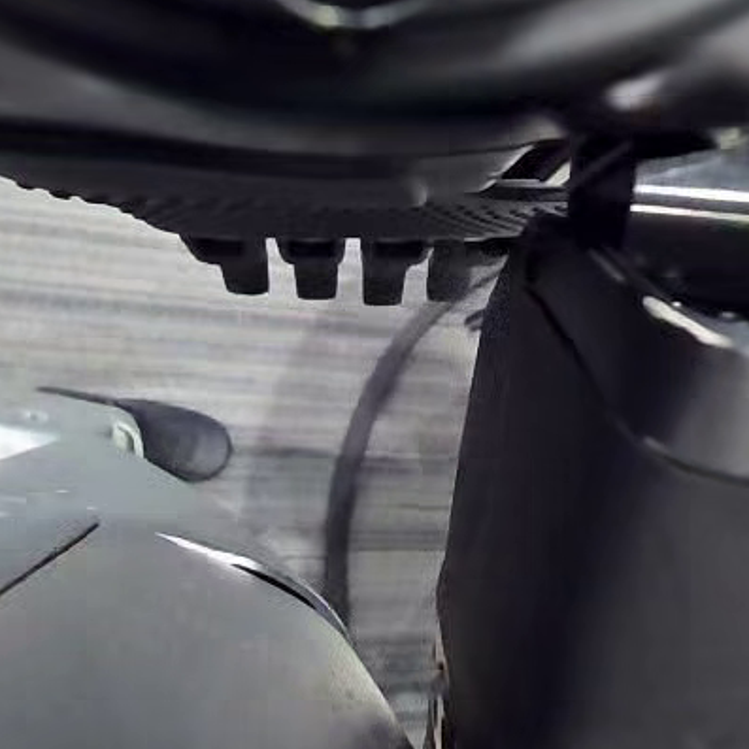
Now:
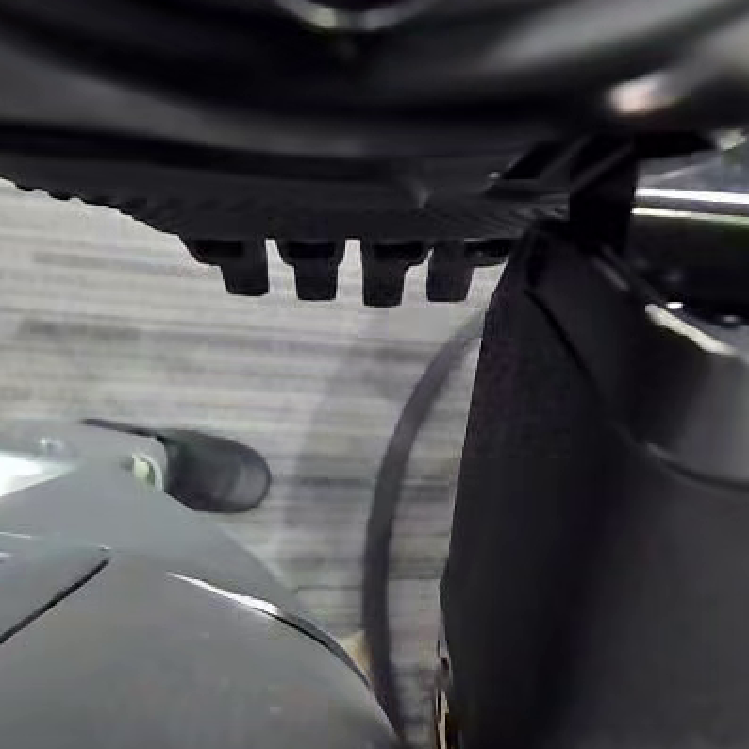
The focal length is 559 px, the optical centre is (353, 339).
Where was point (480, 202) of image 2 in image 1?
on the gripper
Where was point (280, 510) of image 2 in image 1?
[241, 479]
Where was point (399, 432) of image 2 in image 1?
[362, 404]
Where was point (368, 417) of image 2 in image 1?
[332, 391]
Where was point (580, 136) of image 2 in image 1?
on the gripper
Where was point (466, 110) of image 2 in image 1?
on the gripper
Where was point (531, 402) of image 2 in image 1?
on the gripper
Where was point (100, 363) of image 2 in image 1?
[60, 331]
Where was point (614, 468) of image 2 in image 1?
on the gripper
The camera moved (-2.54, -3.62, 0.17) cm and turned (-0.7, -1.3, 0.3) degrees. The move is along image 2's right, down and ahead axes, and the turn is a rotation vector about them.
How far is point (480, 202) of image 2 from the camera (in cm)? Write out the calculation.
Match in image 1: it moves with the camera, so can't triangulate
Depth by eye: about 7.0 cm
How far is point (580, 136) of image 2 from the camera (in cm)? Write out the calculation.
Match in image 1: it moves with the camera, so can't triangulate
Depth by eye: about 5.2 cm
